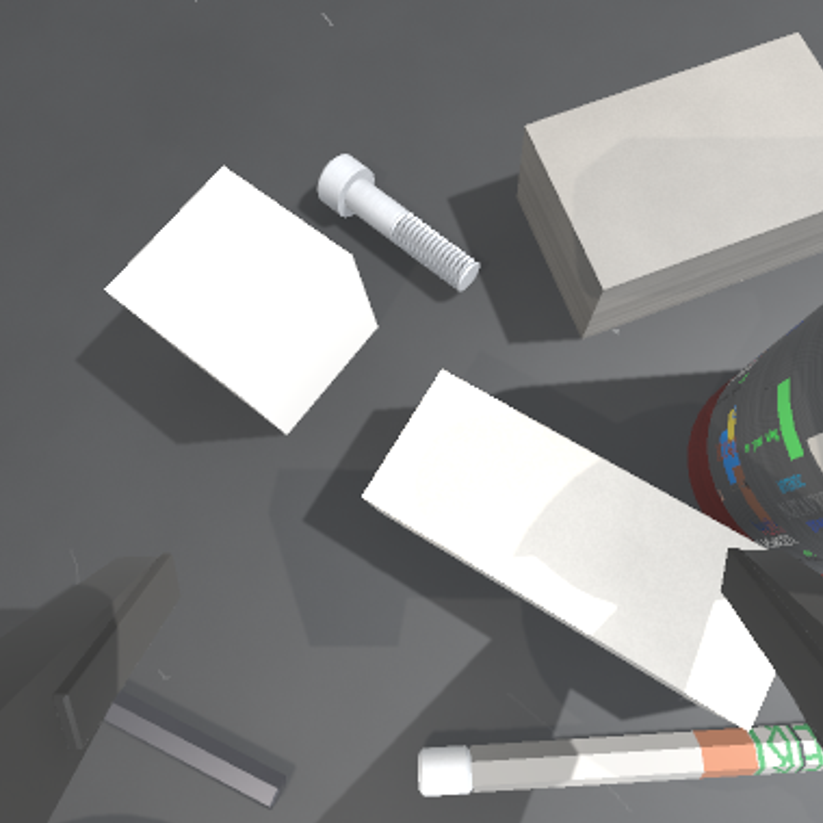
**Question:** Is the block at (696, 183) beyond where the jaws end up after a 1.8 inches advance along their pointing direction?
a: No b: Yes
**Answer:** b

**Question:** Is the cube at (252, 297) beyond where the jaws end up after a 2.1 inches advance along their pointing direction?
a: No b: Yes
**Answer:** a

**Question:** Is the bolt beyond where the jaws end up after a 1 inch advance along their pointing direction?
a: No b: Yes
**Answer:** b

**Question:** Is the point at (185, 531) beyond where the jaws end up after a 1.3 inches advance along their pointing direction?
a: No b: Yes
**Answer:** b

